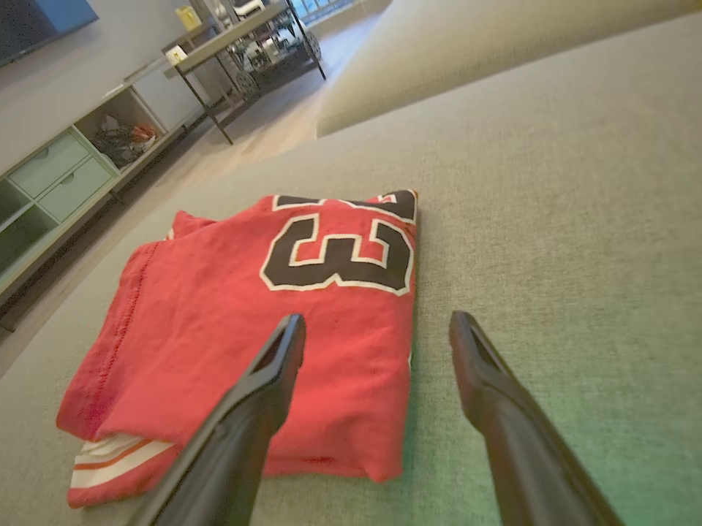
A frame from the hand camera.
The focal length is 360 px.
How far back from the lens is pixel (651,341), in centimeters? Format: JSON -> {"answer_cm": 11.3}
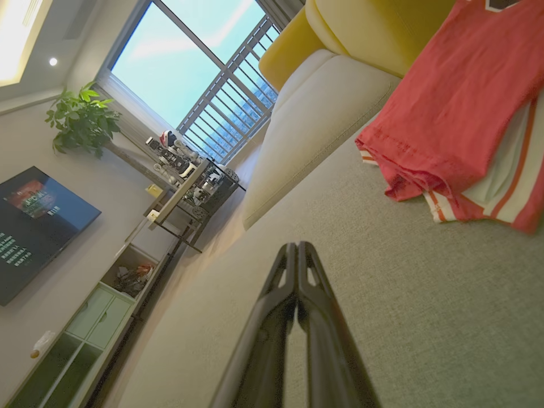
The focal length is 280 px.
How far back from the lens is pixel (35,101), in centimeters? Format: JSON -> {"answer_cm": 334.5}
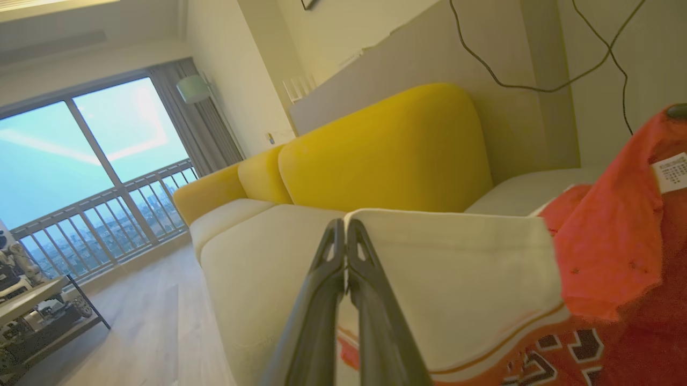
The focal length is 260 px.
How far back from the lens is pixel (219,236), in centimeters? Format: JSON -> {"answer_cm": 139.0}
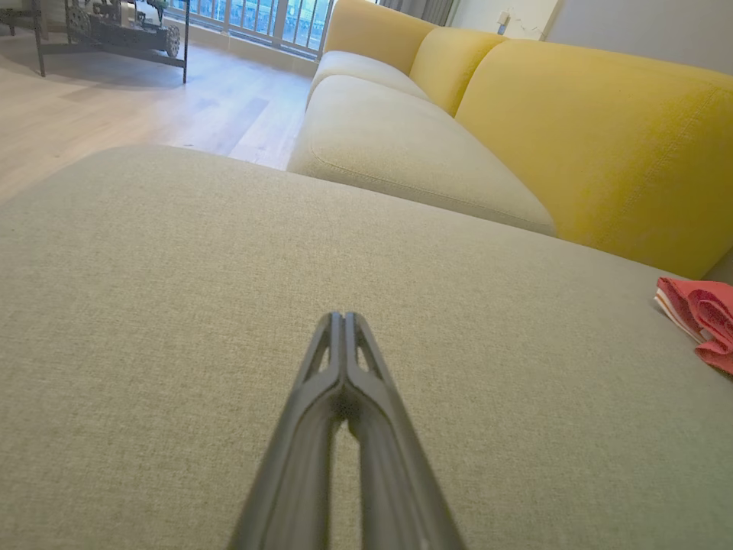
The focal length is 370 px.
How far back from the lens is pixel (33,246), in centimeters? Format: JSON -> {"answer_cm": 24.4}
